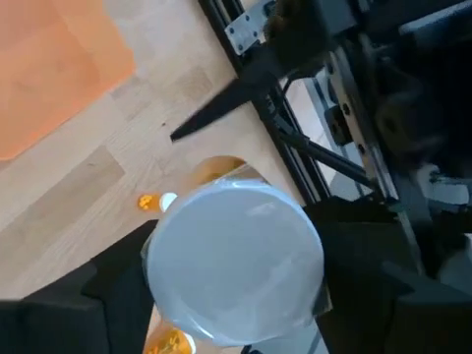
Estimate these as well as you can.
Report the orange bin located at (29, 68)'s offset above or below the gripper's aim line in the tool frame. Up by 5.2 centimetres.
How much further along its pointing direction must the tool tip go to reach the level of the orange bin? Around 26.8 centimetres.
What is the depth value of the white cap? Around 8.1 centimetres.
